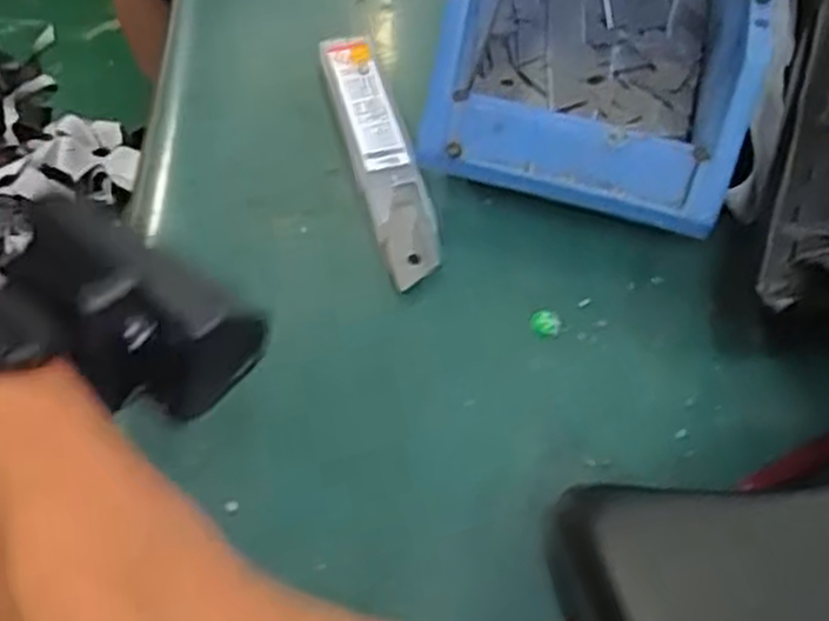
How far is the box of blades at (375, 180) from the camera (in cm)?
39.3
